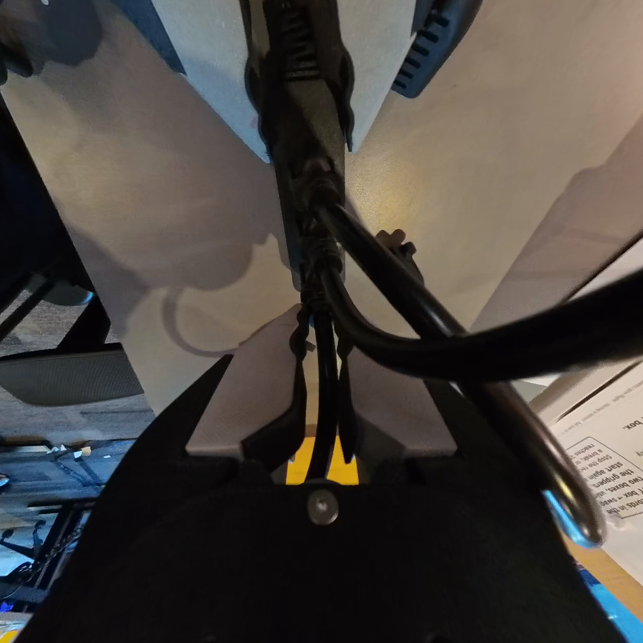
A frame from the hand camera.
Input: Say which is more distant from the camera: the spot at pixel x=392, y=382 or the spot at pixel x=232, y=273.
Output: spot at pixel x=232, y=273
Input: Let me know the depth of the spot at pixel x=451, y=239. Answer in cm. Just the number.
Output: 21.2
Input: What's the camera's distance to the spot at pixel x=132, y=319? Answer in cm. Just the number.
Output: 22.6
Input: What distance is the spot at pixel x=540, y=294 from the camera at? Answer in cm. Just the number.
Output: 26.2
Input: Compare the depth of the spot at pixel x=341, y=426 and the spot at pixel x=529, y=550; which is closer to the camera?
Output: spot at pixel x=529, y=550
